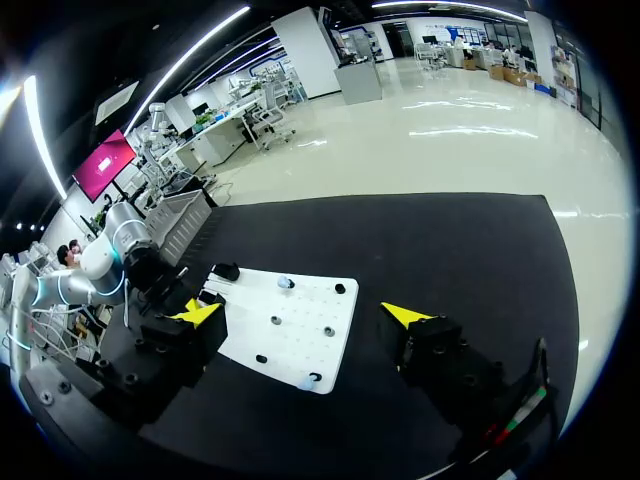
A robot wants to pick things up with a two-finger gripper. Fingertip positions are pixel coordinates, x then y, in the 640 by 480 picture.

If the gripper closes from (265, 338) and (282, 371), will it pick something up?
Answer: No

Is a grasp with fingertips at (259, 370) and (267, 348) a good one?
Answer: Yes

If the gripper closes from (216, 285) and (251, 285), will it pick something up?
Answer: No

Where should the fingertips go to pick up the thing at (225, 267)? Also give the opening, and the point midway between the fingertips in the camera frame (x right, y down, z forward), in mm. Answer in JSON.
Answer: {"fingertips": [[214, 277], [247, 277]], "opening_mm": 87, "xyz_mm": [-147, 82, 373]}

